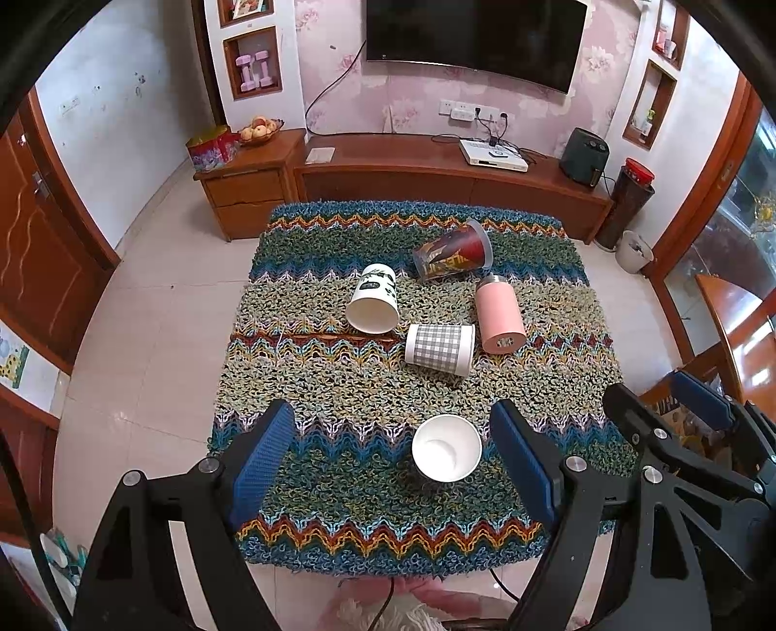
**Question:** To find the pink tumbler in the image after spotting the white panda-print cup at pixel (373,309), should I look left or right?
**Answer:** Right.

**Question:** To crop the pink tumbler out of this picture while leaving the white panda-print cup at pixel (373,309) in, which edge, left or right, should the crop come from?
**Answer:** Right.

